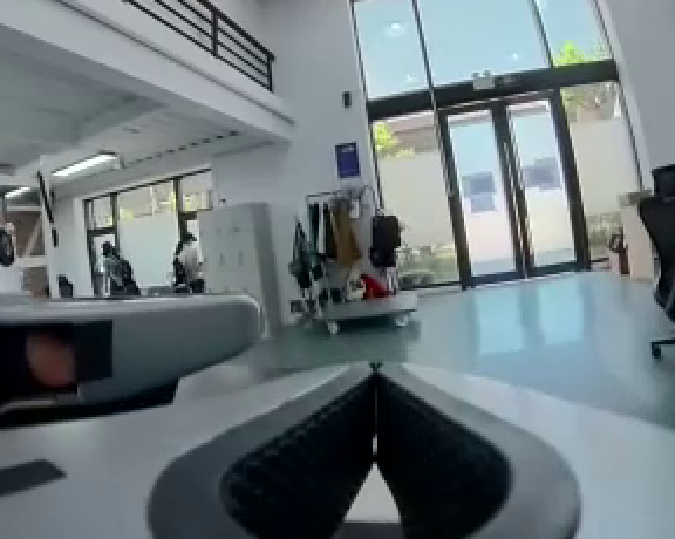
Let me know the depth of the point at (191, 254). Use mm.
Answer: Close to 5451 millimetres.
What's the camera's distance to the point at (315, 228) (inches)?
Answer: Somewhere near 169.0 inches.
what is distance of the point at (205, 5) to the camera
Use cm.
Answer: 303.6 centimetres or so.
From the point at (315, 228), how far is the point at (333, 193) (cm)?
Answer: roughly 52.5 centimetres
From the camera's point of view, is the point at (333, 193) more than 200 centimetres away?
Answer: yes
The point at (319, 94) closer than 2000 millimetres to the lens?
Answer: no
